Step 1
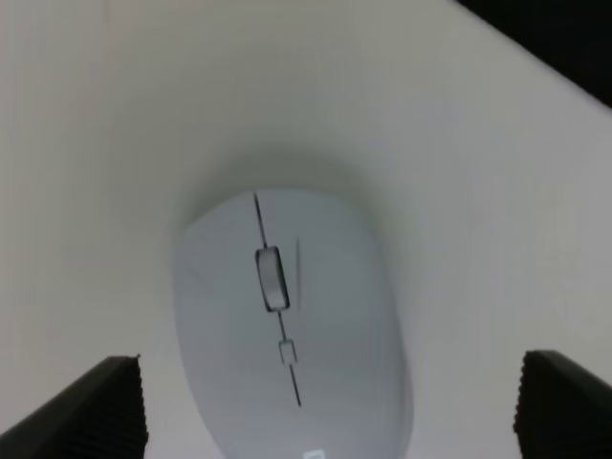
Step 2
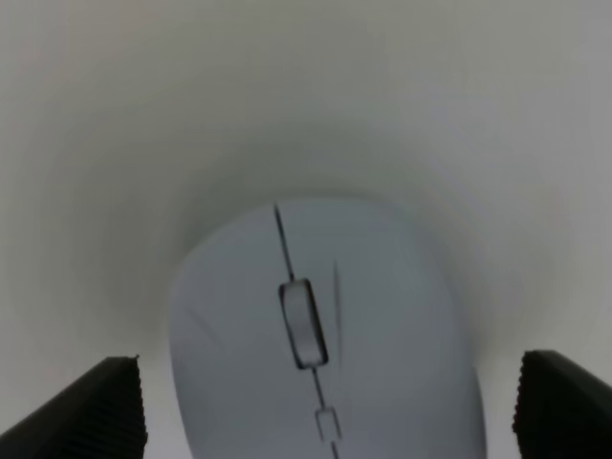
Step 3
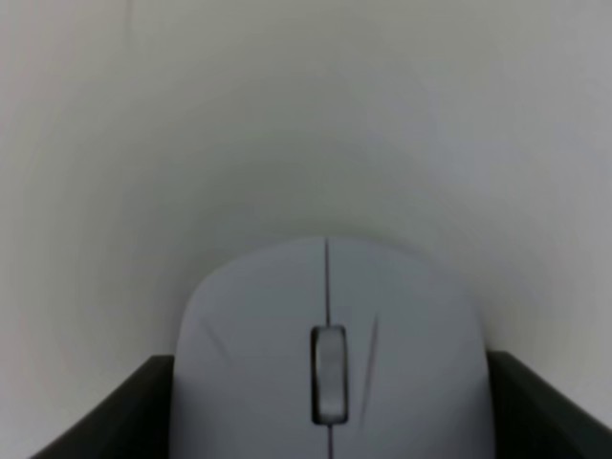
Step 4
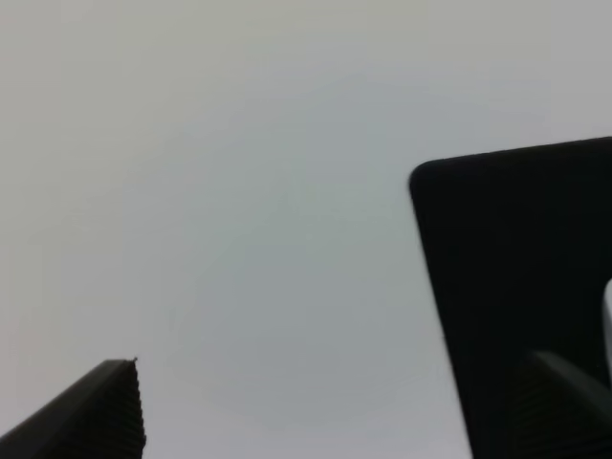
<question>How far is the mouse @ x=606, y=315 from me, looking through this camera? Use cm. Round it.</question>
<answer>~35 cm</answer>
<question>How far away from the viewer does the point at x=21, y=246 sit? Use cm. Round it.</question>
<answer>~35 cm</answer>
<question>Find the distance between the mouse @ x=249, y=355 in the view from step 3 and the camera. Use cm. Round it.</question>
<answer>~10 cm</answer>
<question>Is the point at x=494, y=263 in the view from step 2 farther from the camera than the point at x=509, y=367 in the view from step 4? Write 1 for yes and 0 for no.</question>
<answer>0</answer>
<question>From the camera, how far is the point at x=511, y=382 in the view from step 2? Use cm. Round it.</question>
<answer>~13 cm</answer>
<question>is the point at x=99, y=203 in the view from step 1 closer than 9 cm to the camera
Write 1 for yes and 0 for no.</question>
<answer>0</answer>
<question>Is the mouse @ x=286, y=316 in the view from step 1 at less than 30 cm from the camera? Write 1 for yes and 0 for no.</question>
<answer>1</answer>
